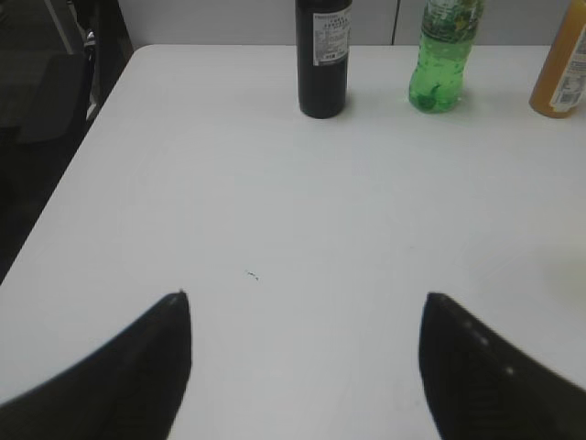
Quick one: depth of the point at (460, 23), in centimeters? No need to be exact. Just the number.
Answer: 46
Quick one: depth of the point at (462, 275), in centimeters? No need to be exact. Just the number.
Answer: 39
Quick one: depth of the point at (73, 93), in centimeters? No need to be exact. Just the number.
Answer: 66
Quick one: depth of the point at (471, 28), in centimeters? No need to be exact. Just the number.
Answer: 47
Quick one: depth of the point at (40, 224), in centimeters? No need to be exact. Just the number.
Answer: 44
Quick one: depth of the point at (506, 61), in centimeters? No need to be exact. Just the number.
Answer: 62
